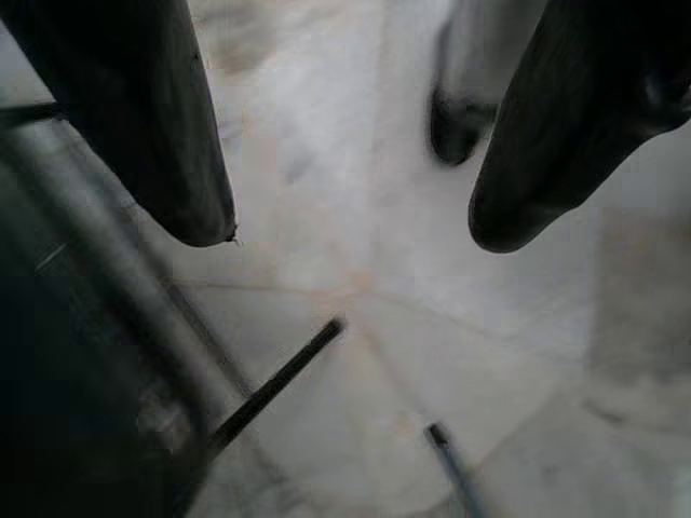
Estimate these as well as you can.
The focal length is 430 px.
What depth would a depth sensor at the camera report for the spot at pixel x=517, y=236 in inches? 3.7
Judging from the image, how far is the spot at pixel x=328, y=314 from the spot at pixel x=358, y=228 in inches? 5.3
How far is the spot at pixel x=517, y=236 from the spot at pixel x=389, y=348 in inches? 22.2
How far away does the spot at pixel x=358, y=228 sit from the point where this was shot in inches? 24.3
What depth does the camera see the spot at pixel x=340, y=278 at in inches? 24.8
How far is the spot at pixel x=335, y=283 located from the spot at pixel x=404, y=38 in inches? 13.6
